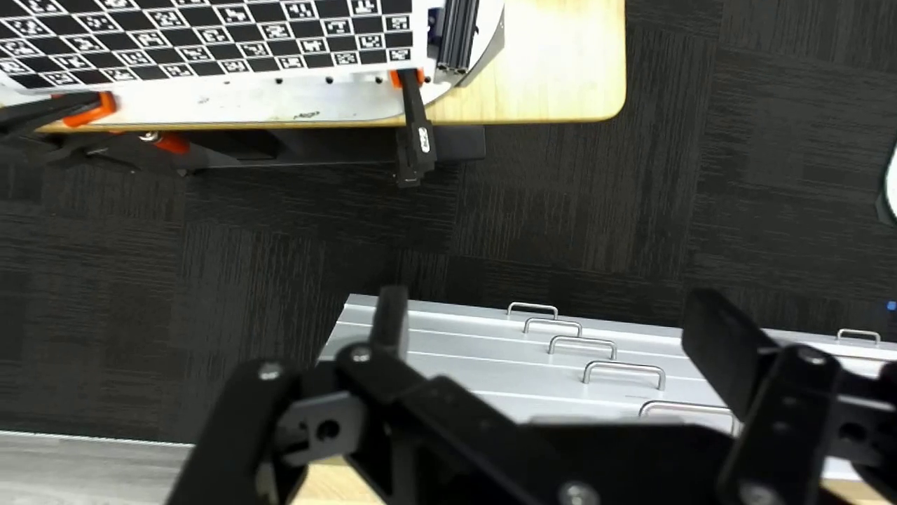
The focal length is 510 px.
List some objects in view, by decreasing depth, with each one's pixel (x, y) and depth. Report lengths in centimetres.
- silver metal drawer cabinet: [546, 365], 73.6 cm
- white metal plate: [361, 96], 43.7 cm
- black orange clamp: [417, 153], 42.6 cm
- black orange clamp: [19, 123], 38.8 cm
- black and white calibration board: [46, 46], 33.0 cm

